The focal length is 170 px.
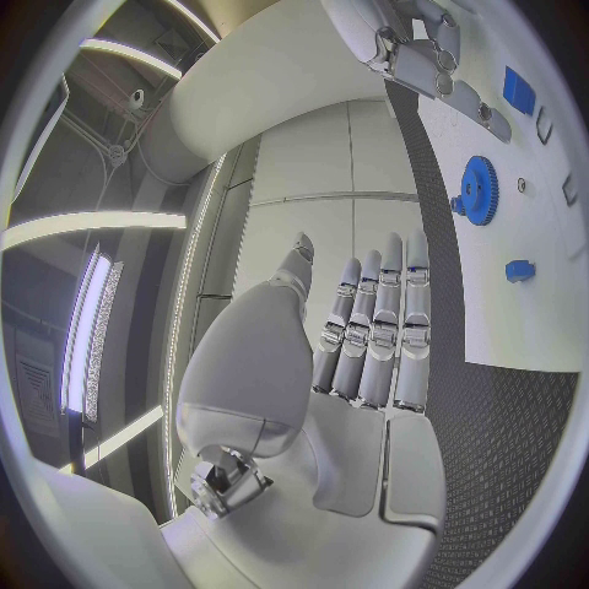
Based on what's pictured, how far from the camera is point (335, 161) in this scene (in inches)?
37.44

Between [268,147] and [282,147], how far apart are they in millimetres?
148

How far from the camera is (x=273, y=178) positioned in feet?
3.621

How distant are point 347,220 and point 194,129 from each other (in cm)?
127.2

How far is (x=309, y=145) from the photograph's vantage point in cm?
102.6

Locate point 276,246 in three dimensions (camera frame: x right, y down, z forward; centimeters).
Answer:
(-13.2, -25.3, 103.1)

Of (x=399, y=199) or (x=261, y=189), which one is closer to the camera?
(x=399, y=199)

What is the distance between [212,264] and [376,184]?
1524mm

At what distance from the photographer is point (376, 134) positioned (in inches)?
34.28

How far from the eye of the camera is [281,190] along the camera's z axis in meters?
1.066

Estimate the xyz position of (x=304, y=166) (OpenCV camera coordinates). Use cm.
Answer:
(5.0, -71.8, 102.3)

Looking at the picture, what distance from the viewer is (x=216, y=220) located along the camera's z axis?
5.230 feet

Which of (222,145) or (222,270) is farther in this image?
(222,270)

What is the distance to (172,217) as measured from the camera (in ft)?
3.606

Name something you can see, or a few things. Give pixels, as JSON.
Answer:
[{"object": "blue gear", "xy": [476, 189]}]

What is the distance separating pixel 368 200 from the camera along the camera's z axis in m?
0.864

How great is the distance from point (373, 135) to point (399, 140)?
7.12 inches
